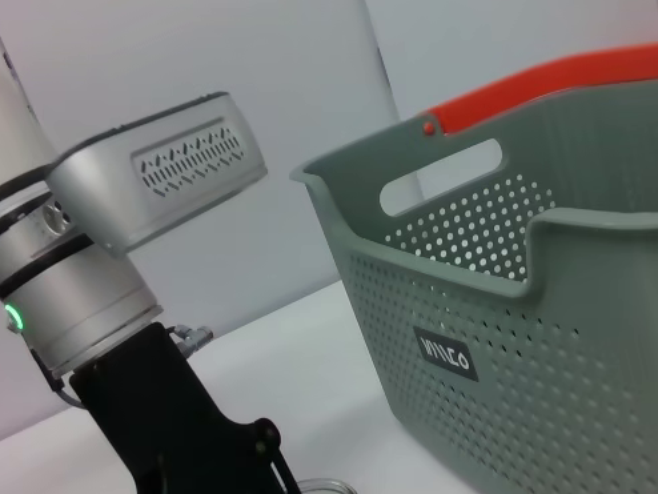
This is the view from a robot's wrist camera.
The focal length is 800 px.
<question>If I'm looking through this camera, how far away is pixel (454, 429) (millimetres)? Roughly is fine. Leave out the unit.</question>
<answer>455</answer>
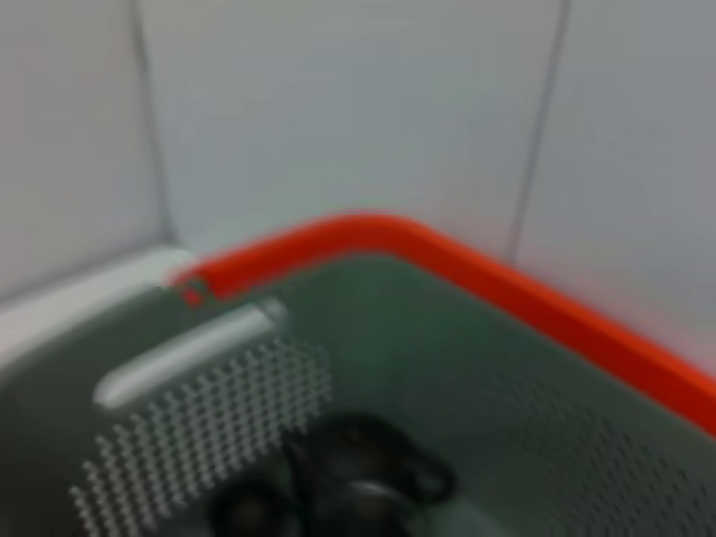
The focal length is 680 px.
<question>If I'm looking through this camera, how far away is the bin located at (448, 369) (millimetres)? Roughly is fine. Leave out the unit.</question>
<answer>419</answer>
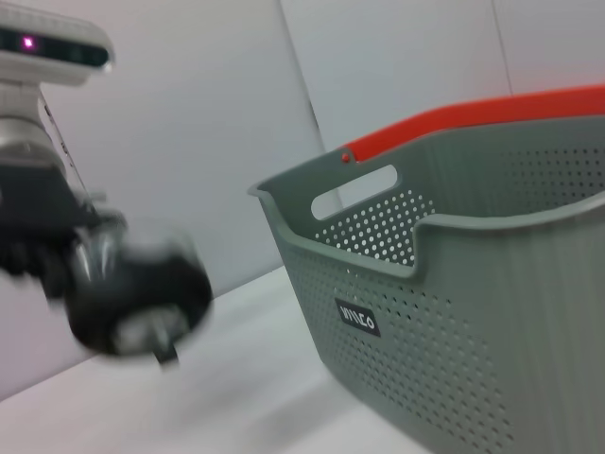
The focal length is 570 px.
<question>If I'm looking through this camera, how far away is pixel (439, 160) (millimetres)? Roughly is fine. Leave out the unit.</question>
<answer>638</answer>
